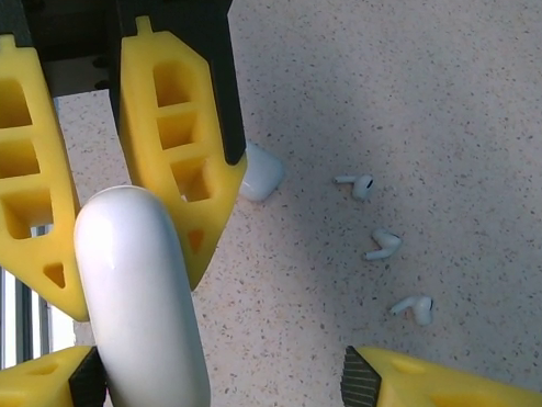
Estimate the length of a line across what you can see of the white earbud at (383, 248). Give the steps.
Real span ~ 2.3 cm
Edges: (380, 258), (389, 231)
Apparent span = sqrt((389 - 380)**2 + (258 - 231)**2) = 28 px
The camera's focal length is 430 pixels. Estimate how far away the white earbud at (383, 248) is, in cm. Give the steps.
Depth = focal length * real span / apparent span = 430 * 2.3 / 28 = 35.3 cm
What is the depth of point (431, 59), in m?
0.44
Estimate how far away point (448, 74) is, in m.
0.43
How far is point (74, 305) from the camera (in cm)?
9.7
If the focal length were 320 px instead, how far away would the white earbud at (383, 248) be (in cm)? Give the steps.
Depth = focal length * real span / apparent span = 320 * 2.3 / 28 = 26.3 cm
